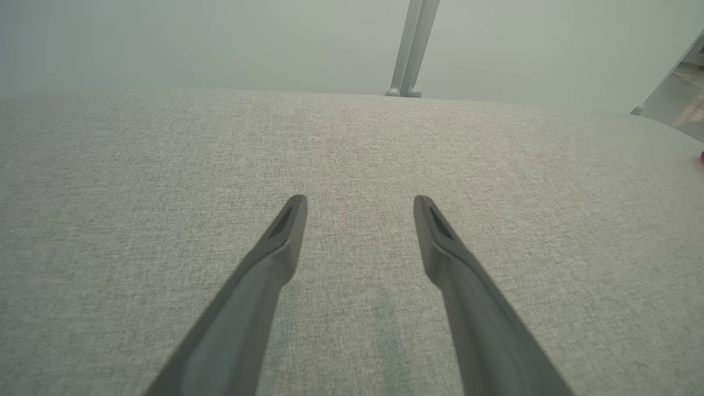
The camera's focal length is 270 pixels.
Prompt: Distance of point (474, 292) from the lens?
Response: 2.7 inches

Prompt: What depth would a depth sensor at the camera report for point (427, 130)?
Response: 9.9 inches

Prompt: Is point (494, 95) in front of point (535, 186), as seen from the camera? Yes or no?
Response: no

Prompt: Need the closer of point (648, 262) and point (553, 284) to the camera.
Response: point (553, 284)

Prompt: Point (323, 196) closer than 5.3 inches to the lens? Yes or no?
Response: no

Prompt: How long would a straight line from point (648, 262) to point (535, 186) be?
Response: 3.3 inches

